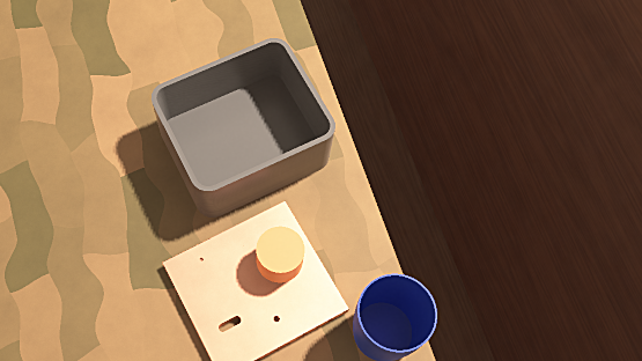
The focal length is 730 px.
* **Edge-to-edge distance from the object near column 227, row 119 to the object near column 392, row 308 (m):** 0.170
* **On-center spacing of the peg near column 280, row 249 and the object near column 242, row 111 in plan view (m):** 0.164
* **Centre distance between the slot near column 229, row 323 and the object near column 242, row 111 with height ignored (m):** 0.234
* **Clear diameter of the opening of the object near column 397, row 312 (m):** 0.077
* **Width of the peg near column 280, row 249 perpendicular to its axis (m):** 0.054
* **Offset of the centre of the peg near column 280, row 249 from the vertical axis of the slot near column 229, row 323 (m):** 0.094
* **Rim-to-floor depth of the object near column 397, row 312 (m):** 0.091
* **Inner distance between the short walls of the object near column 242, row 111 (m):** 0.167
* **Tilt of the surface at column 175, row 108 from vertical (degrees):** 0
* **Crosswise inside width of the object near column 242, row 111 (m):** 0.140
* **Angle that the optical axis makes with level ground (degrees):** 66
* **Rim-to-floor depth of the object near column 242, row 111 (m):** 0.077
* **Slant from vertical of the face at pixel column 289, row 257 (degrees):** 90
